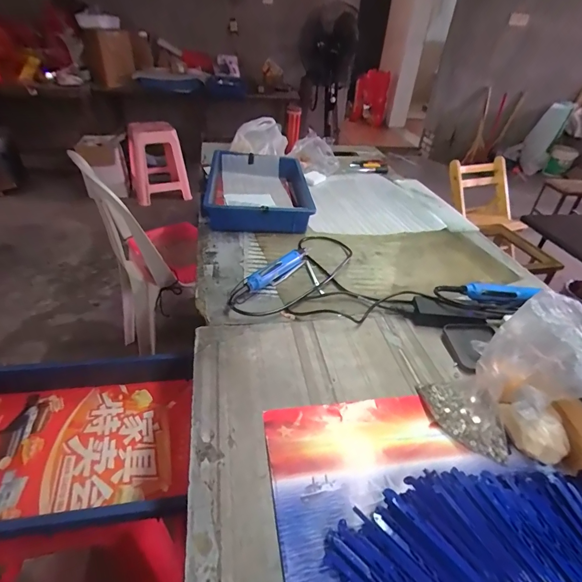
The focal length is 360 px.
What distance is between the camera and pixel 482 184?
210.4 cm

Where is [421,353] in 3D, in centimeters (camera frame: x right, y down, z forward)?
(24.0, 11.6, 66.7)

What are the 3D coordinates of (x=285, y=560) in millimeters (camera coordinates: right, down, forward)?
(-6, 286, 384)

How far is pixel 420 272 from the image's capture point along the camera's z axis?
87.2 cm

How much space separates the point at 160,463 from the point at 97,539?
0.449 ft

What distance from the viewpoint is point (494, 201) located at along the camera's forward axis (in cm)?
216.1

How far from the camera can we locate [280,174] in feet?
4.302

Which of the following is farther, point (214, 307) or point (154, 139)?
point (154, 139)

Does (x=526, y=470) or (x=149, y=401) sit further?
(x=149, y=401)

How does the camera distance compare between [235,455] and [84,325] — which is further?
[84,325]

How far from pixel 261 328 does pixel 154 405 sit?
26.4cm

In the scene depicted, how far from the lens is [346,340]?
66.7cm

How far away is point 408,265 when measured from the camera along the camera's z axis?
2.937 feet

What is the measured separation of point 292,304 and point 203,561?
44.3 centimetres

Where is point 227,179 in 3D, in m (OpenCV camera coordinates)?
(-0.224, -0.392, 1.272)

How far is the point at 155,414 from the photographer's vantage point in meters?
0.694

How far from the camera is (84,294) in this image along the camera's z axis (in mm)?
1681

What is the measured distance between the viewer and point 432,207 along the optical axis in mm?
1187

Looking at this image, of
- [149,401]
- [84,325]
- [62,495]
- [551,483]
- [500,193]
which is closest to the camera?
[551,483]

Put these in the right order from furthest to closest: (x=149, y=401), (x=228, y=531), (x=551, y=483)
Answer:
(x=149, y=401) > (x=551, y=483) > (x=228, y=531)

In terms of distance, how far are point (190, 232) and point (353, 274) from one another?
0.785 metres

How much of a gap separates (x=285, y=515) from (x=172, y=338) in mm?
1192

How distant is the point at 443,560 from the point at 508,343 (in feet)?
0.888
